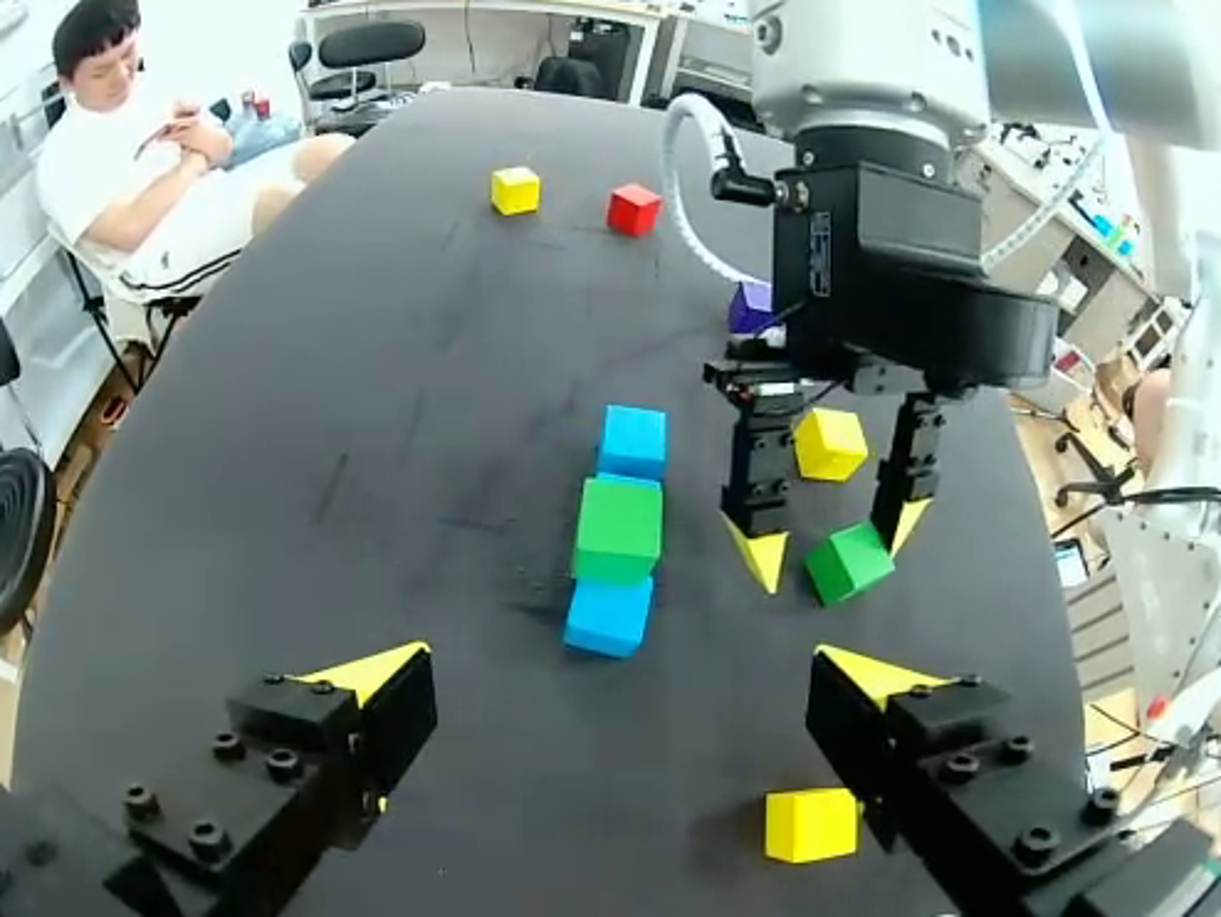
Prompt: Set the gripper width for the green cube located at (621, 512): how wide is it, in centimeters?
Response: 3.1 centimeters.

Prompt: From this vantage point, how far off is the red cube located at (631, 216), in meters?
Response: 0.385 meters.

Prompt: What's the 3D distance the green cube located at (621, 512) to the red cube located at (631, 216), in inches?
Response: 11.4 inches.

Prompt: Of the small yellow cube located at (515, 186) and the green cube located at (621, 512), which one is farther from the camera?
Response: The small yellow cube.

